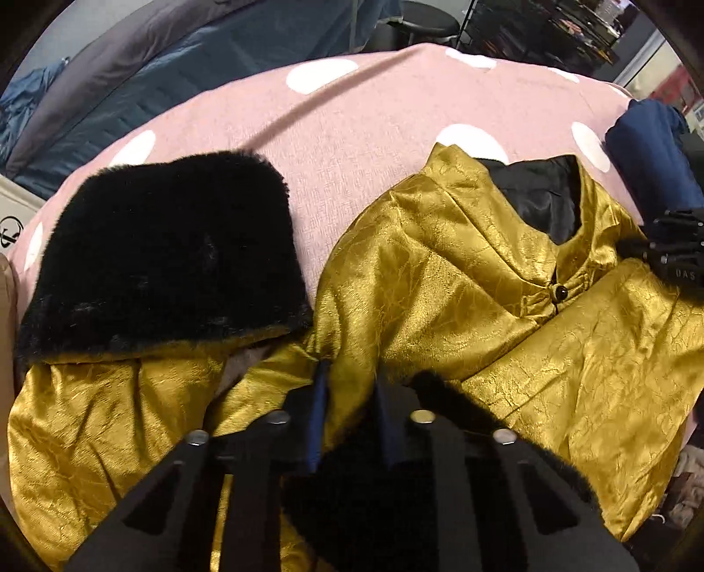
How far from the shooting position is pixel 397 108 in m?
0.181

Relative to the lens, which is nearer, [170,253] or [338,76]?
[170,253]

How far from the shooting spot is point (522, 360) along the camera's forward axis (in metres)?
0.121

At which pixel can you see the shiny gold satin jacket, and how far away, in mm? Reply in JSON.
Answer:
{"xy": [505, 308], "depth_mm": 132}

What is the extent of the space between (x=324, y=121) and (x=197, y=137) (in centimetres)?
11.3

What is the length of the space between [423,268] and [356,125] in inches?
5.16

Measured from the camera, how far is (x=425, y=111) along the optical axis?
0.181 metres

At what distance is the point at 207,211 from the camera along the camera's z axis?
10.3cm

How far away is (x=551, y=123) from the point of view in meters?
0.184

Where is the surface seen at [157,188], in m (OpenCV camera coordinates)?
(-0.086, -0.049, 0.091)

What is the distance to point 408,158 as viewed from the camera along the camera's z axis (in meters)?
0.172

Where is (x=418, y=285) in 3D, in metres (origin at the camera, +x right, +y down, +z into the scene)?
(0.031, -0.005, 0.123)

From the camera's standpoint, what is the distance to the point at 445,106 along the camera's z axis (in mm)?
182

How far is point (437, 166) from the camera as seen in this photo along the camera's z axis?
0.135 metres

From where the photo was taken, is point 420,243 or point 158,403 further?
point 420,243

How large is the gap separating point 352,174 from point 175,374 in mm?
155

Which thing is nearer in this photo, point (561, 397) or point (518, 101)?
point (561, 397)
